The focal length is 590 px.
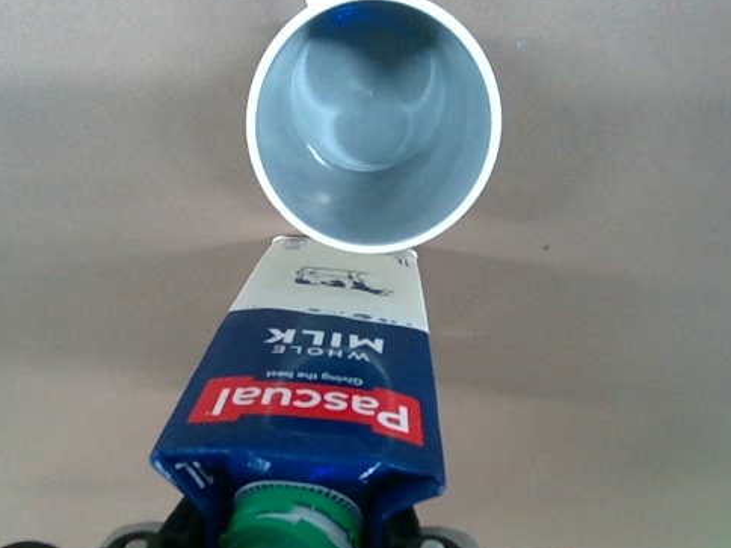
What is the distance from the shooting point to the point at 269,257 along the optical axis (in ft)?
0.766

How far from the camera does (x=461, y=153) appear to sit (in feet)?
0.728

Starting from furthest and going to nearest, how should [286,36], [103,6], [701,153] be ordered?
[701,153]
[103,6]
[286,36]

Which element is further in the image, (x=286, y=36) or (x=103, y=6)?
(x=103, y=6)

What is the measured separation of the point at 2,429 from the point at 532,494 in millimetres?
342

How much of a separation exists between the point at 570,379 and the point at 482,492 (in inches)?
3.84

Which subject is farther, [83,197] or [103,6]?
[83,197]

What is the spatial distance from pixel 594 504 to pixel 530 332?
0.141 m

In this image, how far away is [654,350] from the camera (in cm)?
33.3

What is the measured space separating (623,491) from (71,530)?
37.3 centimetres

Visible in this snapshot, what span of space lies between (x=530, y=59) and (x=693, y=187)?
105 millimetres

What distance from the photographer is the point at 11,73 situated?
0.270 metres

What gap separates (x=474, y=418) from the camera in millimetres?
352

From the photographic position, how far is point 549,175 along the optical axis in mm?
292

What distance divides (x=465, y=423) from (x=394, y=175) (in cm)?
16.4

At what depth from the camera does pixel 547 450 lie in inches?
14.23

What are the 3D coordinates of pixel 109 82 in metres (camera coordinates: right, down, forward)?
(-0.120, -0.090, 0.272)

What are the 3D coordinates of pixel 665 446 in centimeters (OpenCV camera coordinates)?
(18.3, 10.6, 36.1)

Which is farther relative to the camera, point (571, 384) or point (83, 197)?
point (571, 384)

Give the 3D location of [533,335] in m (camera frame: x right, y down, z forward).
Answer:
(0.093, 0.035, 0.328)

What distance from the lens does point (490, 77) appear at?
17.8 cm

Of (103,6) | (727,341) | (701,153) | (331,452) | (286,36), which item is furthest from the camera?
(727,341)

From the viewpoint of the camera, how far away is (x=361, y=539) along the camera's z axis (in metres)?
0.134
